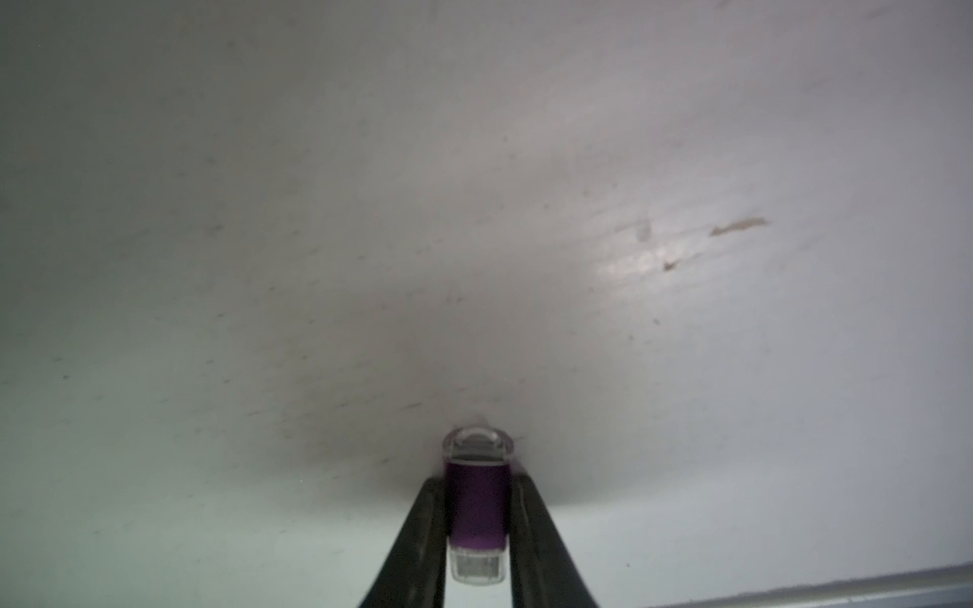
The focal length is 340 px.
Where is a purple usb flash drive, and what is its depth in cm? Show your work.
Location: (478, 448)
Edge pixels: (448, 505), (507, 505)
Span in the image = 507 - 448 = 59 px
Actual span ≈ 1.5 cm
Distance = focal length · actual span / span in the image = 340 · 1.5 / 59 = 8.6 cm
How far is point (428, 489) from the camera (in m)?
0.088
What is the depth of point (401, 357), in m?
0.078
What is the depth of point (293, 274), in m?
0.070
